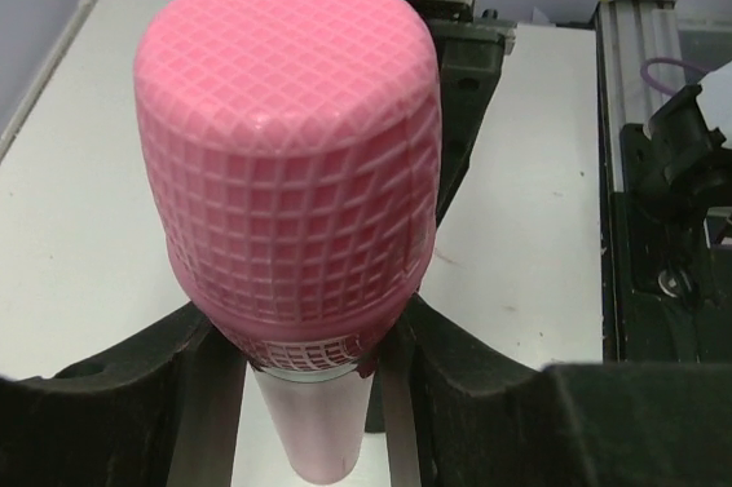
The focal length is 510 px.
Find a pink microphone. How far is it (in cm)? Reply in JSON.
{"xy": [289, 88], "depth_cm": 6.0}
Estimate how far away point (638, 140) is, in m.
0.56
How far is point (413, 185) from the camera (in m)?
0.07
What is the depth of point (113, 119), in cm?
64.1
